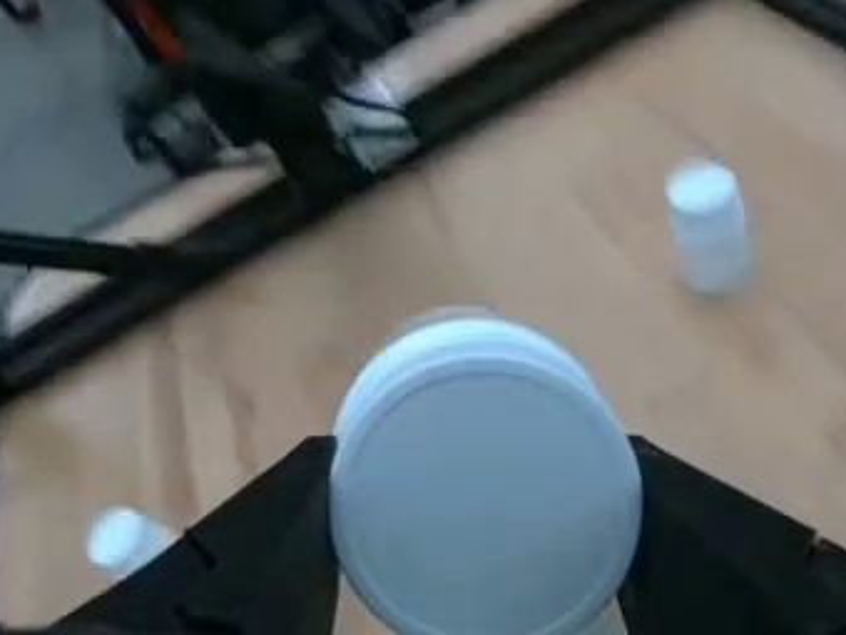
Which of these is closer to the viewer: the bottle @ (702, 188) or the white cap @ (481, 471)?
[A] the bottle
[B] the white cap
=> [B] the white cap
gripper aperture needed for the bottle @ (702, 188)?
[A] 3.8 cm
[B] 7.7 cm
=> [A] 3.8 cm
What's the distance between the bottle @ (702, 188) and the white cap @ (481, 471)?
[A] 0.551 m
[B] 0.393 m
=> [B] 0.393 m
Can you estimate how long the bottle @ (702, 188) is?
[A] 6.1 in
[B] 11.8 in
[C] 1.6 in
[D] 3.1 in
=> [D] 3.1 in
